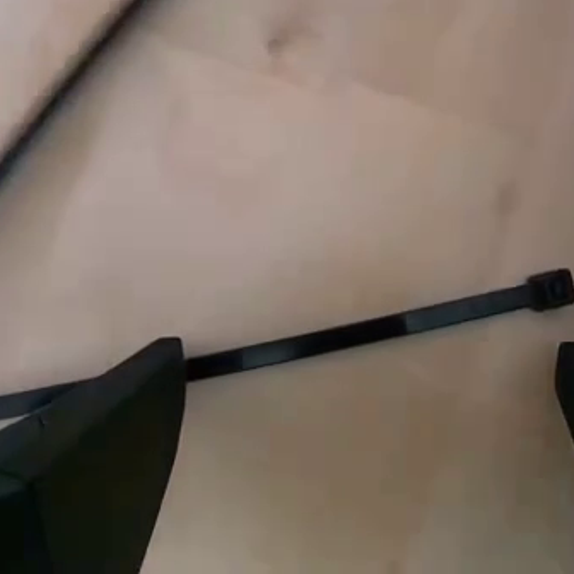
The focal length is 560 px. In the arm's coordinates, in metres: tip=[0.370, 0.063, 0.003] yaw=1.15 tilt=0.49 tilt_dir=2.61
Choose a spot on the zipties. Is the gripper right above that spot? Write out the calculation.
Zipties: at (376, 327)
Spot straight below the gripper: (379, 367)
Error right in the picture ≈ -0.001 m
Error up in the picture ≈ 0.009 m
Picture right, in the arm's axes = (cos(yaw), sin(yaw)) = (cos(1.15), sin(1.15)) = (0.408, 0.913)
Picture up, in the arm's axes = (-sin(yaw), cos(yaw)) = (-0.913, 0.408)
Move = error right × picture right + error up × picture up = -0.001 × (0.408, 0.913) + 0.009 × (-0.913, 0.408) = (-0.009, 0.003) m
New position = tip + move = (0.370, 0.063) + (-0.009, 0.003) = (0.361, 0.066) m
Length of the move = √((-0.009)² + 0.003²) = 0.009 m
Lined up (within 0.02 m)? 0.009 < 0.02, so yes
